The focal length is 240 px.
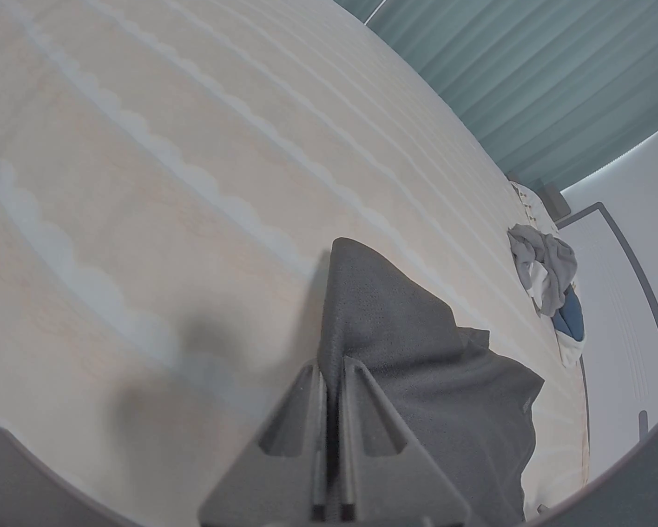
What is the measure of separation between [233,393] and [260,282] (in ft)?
0.18

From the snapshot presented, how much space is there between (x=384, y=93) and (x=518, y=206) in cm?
91.1

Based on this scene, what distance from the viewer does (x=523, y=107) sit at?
98.6cm

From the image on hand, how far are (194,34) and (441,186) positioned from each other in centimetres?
36.9

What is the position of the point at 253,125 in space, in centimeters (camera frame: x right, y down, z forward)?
(-5.7, -10.1, 15.7)

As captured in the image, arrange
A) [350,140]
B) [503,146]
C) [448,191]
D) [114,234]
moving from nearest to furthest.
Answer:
[114,234], [350,140], [448,191], [503,146]

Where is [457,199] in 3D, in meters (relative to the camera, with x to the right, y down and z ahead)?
(0.213, -0.102, 0.358)

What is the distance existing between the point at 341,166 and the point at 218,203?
11.9 cm

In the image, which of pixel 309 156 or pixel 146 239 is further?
pixel 309 156

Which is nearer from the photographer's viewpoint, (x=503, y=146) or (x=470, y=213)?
(x=470, y=213)

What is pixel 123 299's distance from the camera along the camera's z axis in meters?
0.08

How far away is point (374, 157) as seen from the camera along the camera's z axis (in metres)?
0.24

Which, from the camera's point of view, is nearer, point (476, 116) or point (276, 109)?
point (276, 109)

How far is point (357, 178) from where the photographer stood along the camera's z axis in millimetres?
208

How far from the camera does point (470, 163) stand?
56.8 cm

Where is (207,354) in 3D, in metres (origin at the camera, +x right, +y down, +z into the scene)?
(-0.052, 0.040, 0.094)

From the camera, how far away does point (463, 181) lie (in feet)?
1.42

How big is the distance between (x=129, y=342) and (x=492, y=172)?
1.10m

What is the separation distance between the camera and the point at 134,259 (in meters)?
0.09

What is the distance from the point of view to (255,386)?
0.331 feet

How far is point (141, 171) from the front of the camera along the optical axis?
101 millimetres

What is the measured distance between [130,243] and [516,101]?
1742mm

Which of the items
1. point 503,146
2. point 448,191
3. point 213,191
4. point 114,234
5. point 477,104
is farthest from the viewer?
point 503,146
